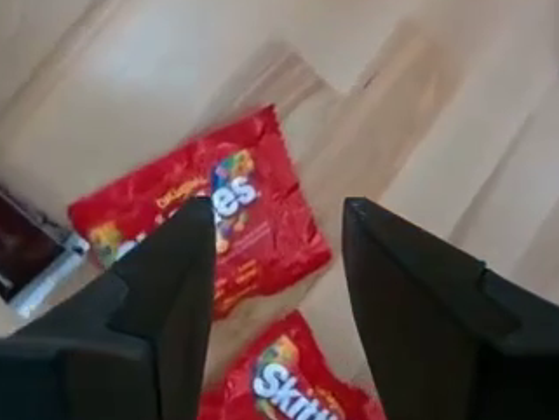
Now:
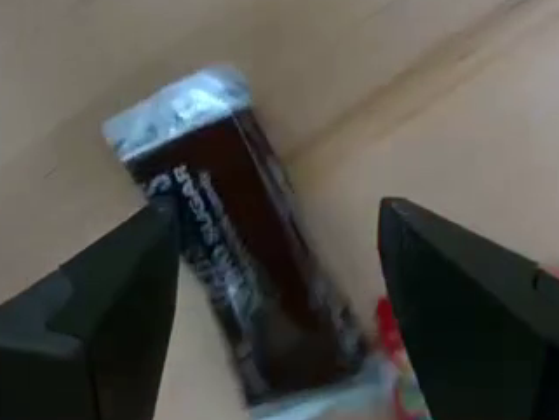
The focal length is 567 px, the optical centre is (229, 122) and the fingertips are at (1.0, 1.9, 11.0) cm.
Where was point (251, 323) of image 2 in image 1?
out of view
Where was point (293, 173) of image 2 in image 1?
out of view
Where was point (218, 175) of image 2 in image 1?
out of view
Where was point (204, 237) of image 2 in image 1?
out of view
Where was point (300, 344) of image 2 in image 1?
[21, 244]
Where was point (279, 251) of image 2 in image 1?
out of view
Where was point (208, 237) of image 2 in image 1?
out of view
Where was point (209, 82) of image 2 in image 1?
out of view
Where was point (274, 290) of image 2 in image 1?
out of view
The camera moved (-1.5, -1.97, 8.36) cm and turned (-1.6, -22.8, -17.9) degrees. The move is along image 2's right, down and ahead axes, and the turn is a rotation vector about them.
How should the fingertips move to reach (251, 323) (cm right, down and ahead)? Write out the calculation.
Match in image 1: out of view, so can't triangulate
Estimated depth ≈ 11.1 cm
Right of the camera = (x − centre x) × depth / focal length = (251 − 229) × 11.1 / 567 = 0.4 cm
Down from the camera = (y − centre y) × depth / focal length = (323 − 122) × 11.1 / 567 = 3.9 cm
Offset = (right, down, depth) − fingertips = (0.4, 3.9, 11.1) − (1.0, 1.9, 11.0) = (-0.6, 2.0, 0.1) cm
Is that point where the fingertips would close? no
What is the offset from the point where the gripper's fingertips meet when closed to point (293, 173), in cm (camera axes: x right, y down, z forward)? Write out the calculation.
Match in image 1: out of view, so can't triangulate
Estimated depth ≈ 11.7 cm
Right of the camera = (x − centre x) × depth / focal length = (293 − 229) × 11.7 / 567 = 1.3 cm
Down from the camera = (y − centre y) × depth / focal length = (173 − 122) × 11.7 / 567 = 1.1 cm
Offset = (right, down, depth) − fingertips = (1.3, 1.1, 11.7) − (1.0, 1.9, 11.0) = (0.3, -0.8, 0.7) cm
Is that point where the fingertips would close? maybe
